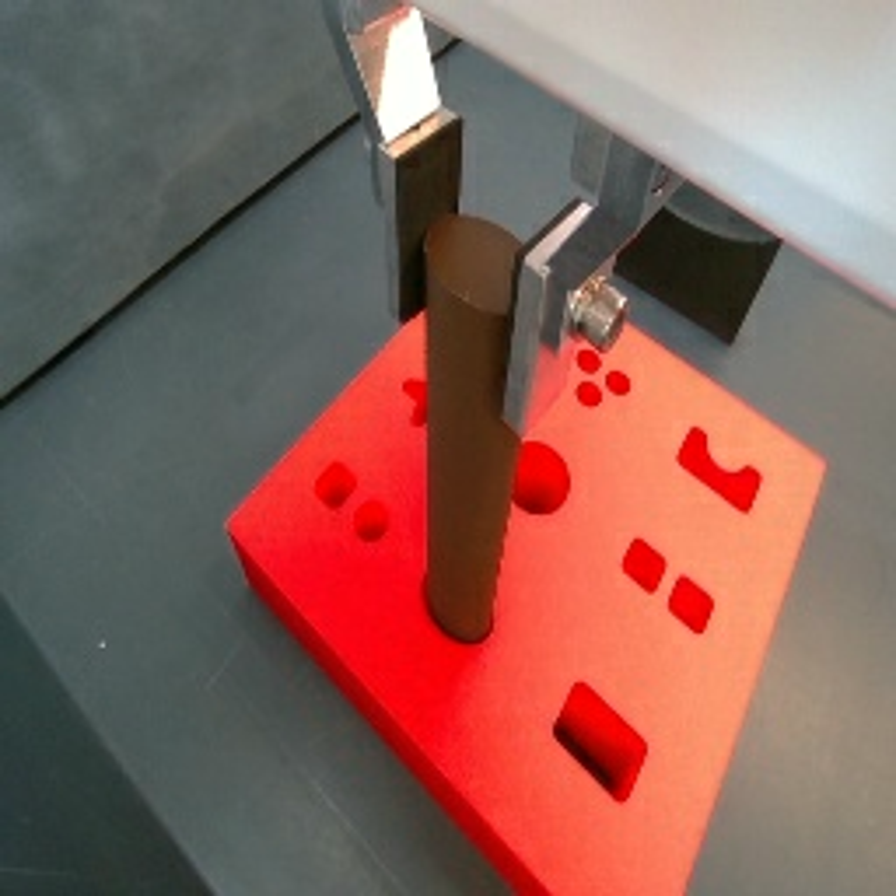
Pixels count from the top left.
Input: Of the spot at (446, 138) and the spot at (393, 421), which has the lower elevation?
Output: the spot at (393, 421)
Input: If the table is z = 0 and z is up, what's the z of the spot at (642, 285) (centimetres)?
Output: 0.0 cm
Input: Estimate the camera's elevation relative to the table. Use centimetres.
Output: 28.4 cm
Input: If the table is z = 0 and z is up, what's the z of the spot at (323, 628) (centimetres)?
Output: 4.8 cm
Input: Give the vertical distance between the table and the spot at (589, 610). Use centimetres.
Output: 4.8 cm
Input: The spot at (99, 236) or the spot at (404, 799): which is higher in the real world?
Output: the spot at (99, 236)
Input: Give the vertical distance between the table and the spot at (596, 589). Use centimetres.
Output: 4.8 cm
